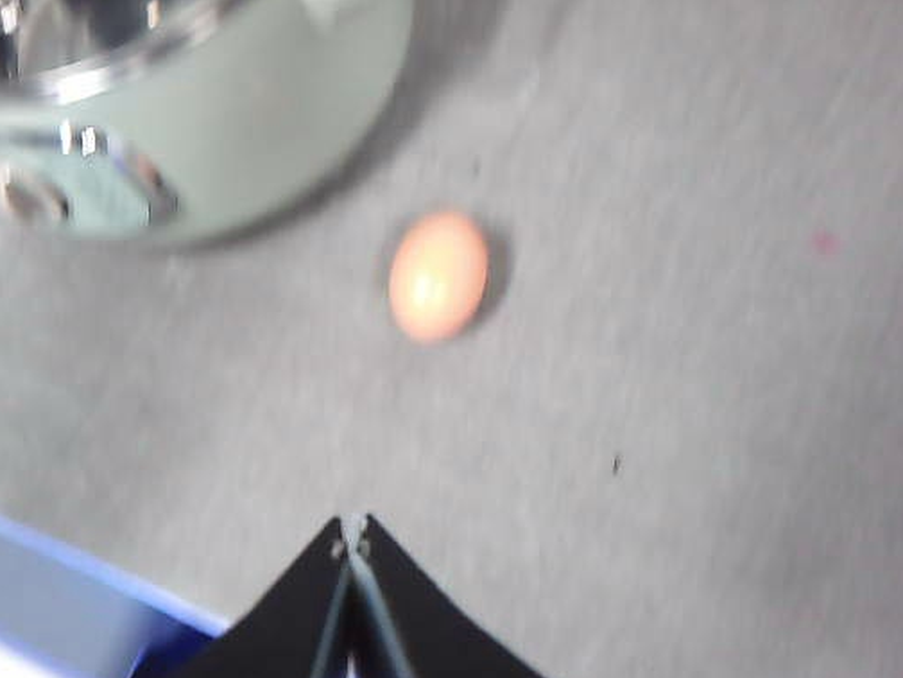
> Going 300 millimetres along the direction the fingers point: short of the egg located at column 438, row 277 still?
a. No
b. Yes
a
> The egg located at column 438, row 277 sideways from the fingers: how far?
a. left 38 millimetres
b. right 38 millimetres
b
